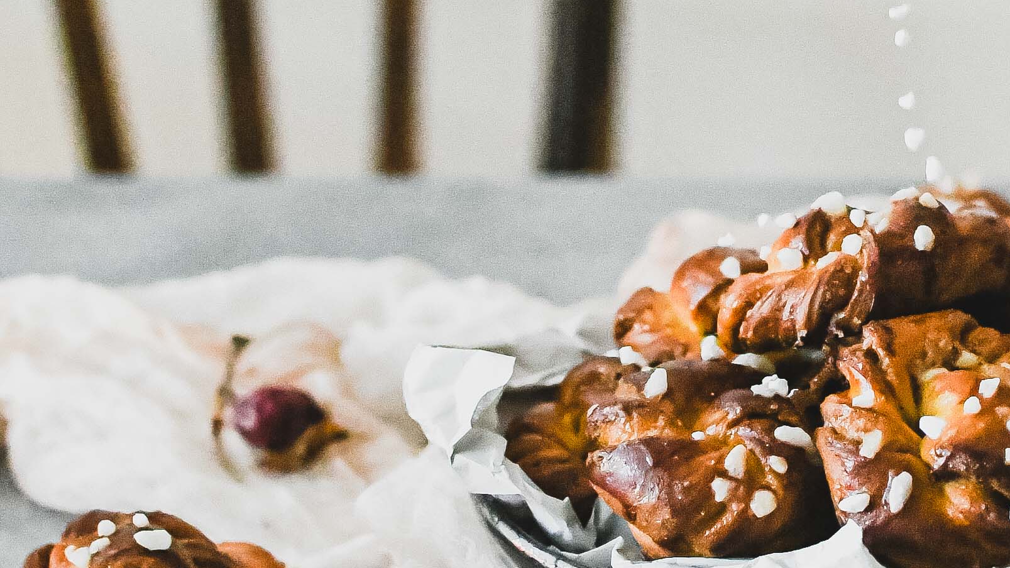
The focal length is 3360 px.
From where the picture was taken, the stack of buns near 893,379 is about 921 millimetres away.
The depth at the braided cardamom bun near 683,455 is 906 millimetres.
From where the picture was taken, the point at 38,464 is about 1092 millimetres away.
Along the camera's viewing axis, the point at 168,357 is 1150 millimetres out.
In the real scene, the stack of buns near 893,379 and the braided cardamom bun near 683,455 are separated by 62 millimetres, point to point.
